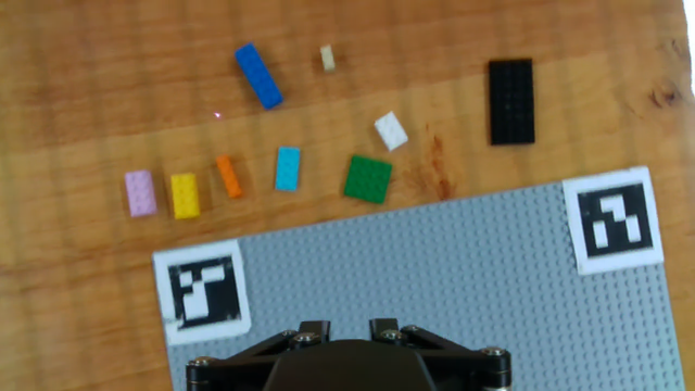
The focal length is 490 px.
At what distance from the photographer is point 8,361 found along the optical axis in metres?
0.378

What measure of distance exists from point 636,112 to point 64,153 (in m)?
0.434

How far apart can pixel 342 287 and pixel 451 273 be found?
8.2 cm

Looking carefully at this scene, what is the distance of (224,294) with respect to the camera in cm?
37.0

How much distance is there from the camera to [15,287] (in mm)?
379

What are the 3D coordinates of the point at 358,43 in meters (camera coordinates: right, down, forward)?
(0.005, -0.120, 0.373)

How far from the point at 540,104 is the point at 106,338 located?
1.223 ft

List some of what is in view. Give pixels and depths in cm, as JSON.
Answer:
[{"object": "grey baseplate", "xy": [455, 293], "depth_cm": 36.7}]

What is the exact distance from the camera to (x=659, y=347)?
0.362 m

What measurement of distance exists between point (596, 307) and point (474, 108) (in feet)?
0.571

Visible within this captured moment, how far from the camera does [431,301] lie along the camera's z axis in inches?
14.45

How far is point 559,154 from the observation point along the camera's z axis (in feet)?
1.206

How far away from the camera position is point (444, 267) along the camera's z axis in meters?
0.367

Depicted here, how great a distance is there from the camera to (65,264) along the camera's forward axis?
37.8 cm

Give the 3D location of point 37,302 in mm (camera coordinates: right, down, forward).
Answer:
(-242, 77, 378)
